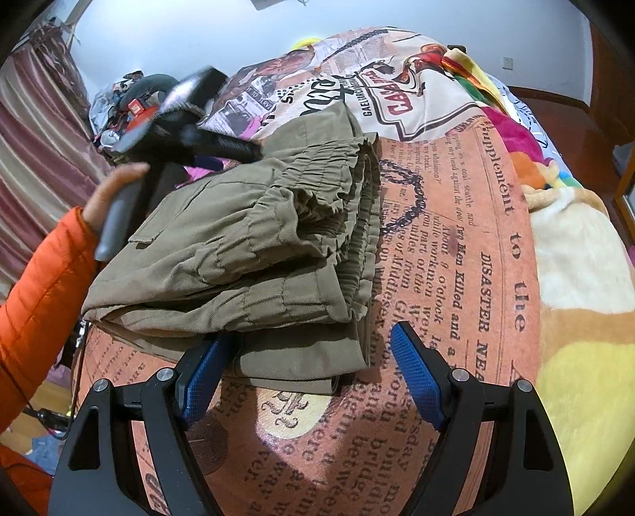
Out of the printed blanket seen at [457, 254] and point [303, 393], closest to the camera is point [303, 393].
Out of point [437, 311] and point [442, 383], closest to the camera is point [442, 383].
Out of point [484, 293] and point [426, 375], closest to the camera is point [426, 375].
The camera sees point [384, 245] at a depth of 6.3 inches.
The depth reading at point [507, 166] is 6.9 inches.
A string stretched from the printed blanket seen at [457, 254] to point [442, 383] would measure 4.7 inches.
